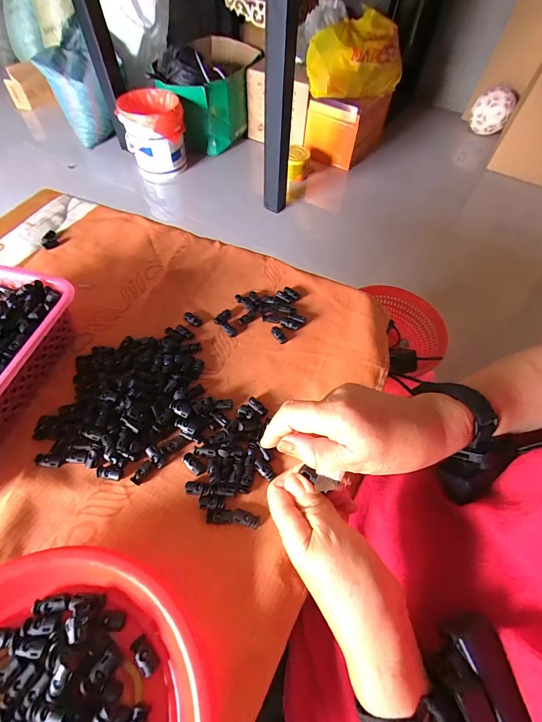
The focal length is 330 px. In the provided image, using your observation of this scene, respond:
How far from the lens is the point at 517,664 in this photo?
195 millimetres

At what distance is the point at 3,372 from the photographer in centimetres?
34.5

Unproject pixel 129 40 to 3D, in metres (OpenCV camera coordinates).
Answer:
(-0.636, -1.438, 1.476)

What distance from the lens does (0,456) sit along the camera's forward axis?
37.6 cm

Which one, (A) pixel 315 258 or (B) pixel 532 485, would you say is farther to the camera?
(A) pixel 315 258

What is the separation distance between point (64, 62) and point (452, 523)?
2261 mm

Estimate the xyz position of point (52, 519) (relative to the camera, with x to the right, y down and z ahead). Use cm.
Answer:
(-22.5, 16.3, 34.0)

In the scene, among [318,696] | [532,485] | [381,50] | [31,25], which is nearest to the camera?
[532,485]

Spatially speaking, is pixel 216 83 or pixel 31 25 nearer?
pixel 216 83

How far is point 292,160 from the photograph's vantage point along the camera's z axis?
1529 mm

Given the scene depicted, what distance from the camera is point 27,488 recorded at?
34.7 cm

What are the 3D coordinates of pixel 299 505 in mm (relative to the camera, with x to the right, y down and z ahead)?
(22, 113, 257)

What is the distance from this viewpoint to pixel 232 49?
4.862 feet

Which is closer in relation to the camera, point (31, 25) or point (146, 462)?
point (146, 462)

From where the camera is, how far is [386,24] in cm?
134.7

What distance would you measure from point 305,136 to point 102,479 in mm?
1849

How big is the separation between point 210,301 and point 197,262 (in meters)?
0.089

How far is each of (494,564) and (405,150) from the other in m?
2.177

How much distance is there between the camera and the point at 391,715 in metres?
0.189

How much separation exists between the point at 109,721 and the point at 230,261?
21.04 inches

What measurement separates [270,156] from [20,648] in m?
1.452

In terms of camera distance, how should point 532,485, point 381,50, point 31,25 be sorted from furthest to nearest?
1. point 31,25
2. point 381,50
3. point 532,485

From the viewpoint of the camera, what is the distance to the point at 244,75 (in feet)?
4.746
